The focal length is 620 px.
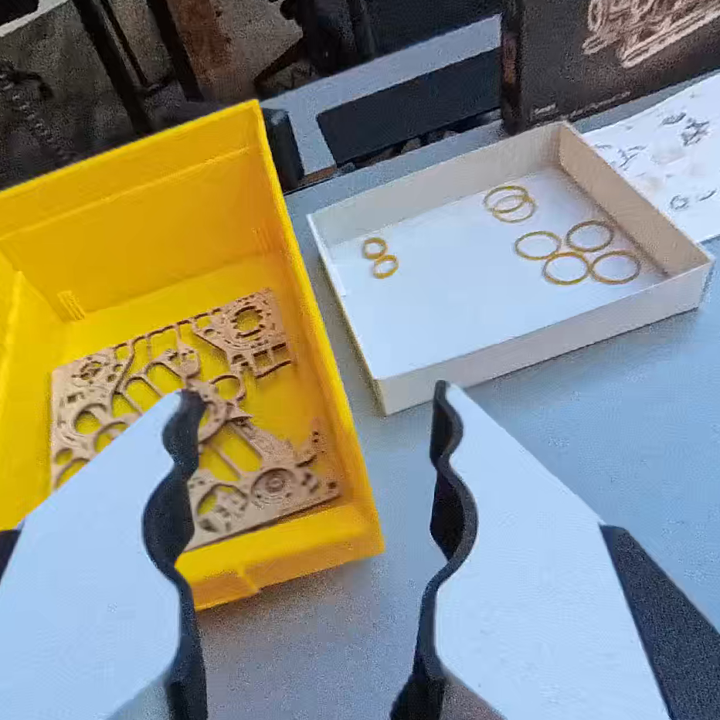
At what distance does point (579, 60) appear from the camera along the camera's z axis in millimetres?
482

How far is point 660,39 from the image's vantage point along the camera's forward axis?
0.49m

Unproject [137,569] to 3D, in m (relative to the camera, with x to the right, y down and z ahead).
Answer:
(-0.031, 0.029, 0.080)

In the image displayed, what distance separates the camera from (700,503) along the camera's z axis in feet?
0.94

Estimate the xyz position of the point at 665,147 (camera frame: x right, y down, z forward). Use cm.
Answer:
(20.4, -13.7, 46.5)

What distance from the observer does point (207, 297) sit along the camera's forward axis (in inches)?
18.14

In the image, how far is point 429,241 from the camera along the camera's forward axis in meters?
0.46

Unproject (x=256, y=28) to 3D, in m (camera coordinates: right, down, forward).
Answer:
(-0.456, -1.349, 2.829)

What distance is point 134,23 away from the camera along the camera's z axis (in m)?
3.35

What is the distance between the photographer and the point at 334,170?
55.2 cm

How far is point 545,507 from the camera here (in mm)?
95

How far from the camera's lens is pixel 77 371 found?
419 mm
